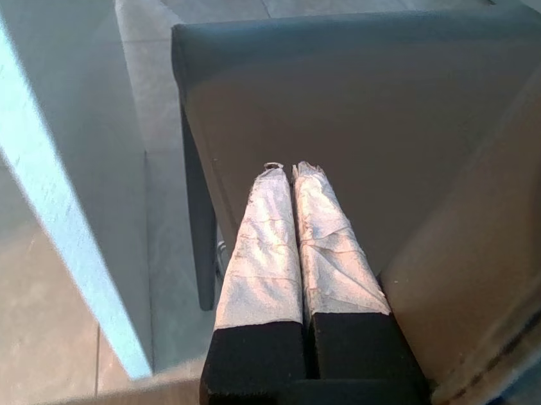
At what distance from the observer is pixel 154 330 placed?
0.81 metres

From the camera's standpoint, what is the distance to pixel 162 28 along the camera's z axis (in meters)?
1.59

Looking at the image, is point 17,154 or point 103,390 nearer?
point 17,154

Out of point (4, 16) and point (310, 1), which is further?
point (310, 1)

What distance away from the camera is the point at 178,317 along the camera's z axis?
0.83 m

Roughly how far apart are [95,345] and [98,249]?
0.42 metres

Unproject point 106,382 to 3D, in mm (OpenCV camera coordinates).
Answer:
(-299, 328, 742)

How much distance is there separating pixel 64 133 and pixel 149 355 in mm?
495

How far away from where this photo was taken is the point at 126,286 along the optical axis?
0.61 metres

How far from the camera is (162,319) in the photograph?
0.82 meters

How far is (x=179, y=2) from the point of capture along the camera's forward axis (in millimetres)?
1727

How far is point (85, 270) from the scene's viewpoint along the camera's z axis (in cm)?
47.7

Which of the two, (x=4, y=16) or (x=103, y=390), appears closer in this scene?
(x=4, y=16)

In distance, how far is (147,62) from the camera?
143.7cm

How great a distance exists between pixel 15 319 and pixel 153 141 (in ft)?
1.91

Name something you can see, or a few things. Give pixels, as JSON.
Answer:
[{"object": "backrest", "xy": [534, 223]}, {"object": "seat", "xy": [354, 96]}]

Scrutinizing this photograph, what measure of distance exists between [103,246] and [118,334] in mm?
200

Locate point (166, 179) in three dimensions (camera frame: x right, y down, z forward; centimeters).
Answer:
(-27.3, -6.2, 108.7)
